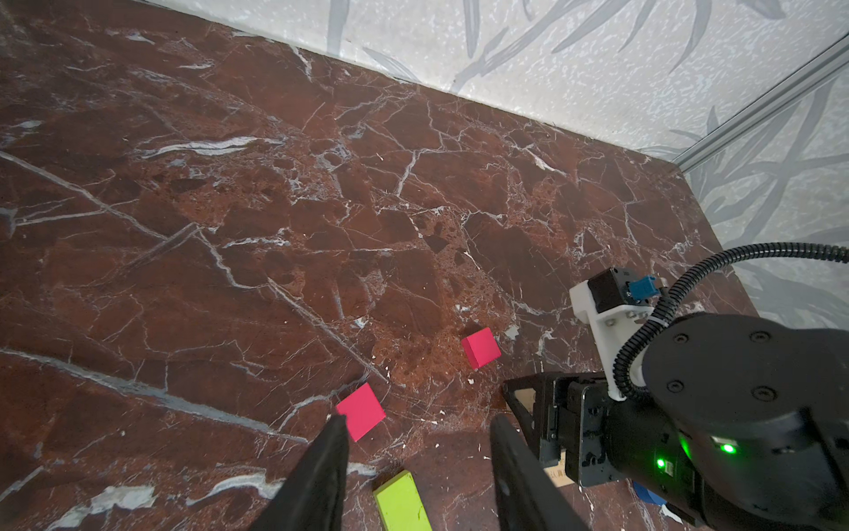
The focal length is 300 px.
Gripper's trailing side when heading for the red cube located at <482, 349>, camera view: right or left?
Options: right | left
left
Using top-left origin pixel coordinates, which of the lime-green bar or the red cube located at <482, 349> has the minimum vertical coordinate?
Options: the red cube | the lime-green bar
the red cube
